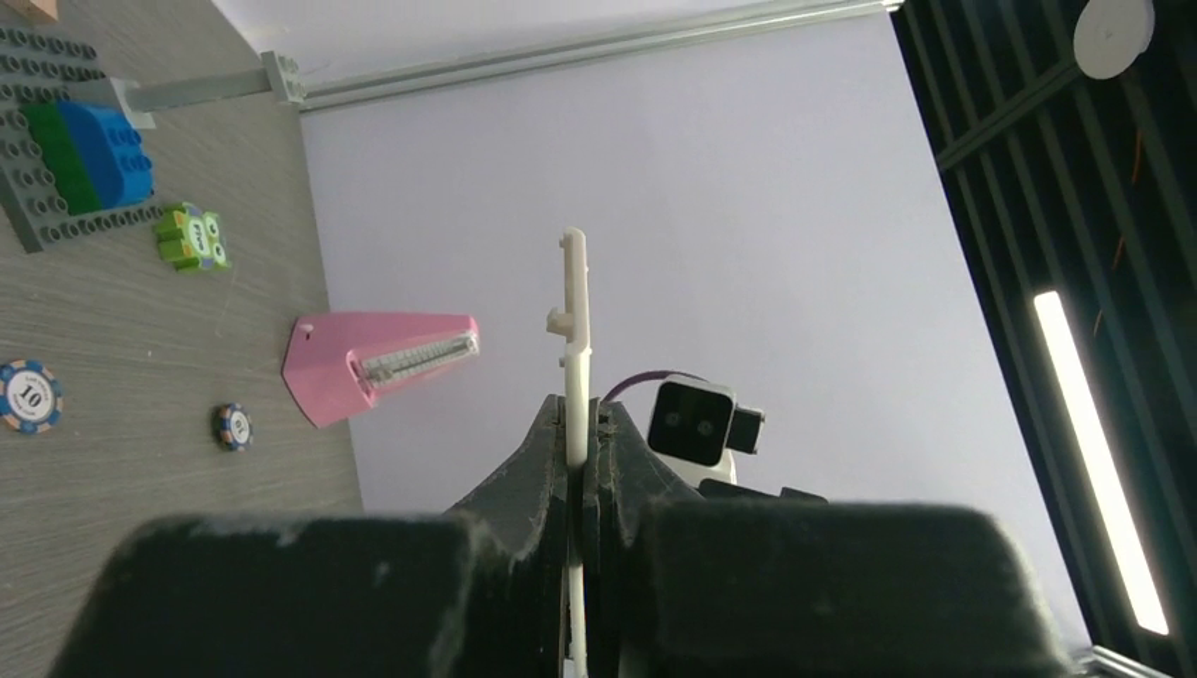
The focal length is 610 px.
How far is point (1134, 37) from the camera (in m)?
1.67
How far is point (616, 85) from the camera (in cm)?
93.2
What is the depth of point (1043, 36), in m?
2.17
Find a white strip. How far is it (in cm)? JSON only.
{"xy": [1066, 359], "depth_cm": 217.2}
